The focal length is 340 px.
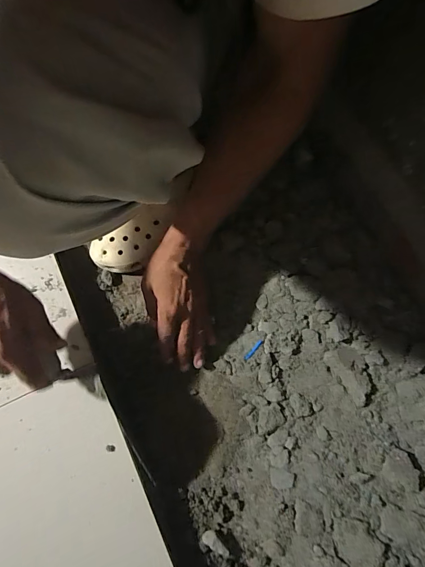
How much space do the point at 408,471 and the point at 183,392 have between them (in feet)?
1.021

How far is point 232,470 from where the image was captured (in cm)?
46.5

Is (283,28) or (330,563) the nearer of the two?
(283,28)

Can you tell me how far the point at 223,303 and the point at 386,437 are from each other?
0.931ft

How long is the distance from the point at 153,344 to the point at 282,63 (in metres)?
0.389

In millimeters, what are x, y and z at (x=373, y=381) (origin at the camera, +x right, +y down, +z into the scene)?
(221, 134, 472)

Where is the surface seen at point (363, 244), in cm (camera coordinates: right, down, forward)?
(22.5, -5.7, 51.2)

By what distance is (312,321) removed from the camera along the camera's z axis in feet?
1.640

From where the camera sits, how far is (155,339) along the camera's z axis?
0.519m

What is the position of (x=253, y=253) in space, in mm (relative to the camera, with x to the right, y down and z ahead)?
(63, -47, 535)

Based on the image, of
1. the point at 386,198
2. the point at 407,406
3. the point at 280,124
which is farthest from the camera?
the point at 407,406

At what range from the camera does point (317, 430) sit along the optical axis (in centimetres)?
46.6

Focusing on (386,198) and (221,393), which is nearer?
(386,198)

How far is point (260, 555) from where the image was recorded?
44.1cm

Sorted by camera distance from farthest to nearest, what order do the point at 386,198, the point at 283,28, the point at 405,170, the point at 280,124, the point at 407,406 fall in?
the point at 407,406
the point at 386,198
the point at 405,170
the point at 280,124
the point at 283,28

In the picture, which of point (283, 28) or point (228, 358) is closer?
point (283, 28)

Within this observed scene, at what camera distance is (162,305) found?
0.434m

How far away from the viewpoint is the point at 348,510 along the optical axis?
0.438 meters

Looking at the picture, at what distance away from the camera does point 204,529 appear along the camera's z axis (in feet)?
1.440

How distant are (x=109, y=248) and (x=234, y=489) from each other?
374 mm

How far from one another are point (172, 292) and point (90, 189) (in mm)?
278

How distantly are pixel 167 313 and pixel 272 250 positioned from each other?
202 mm

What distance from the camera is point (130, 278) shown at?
536 mm
